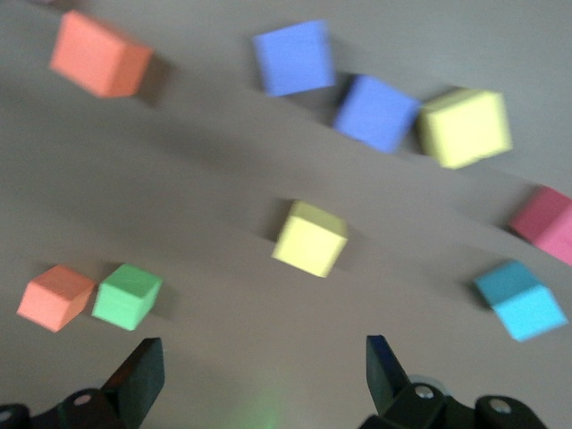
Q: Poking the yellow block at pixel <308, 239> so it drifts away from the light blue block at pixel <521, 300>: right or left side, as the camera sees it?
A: right
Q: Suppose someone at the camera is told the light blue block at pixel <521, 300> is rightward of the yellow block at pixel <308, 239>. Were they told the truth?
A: yes
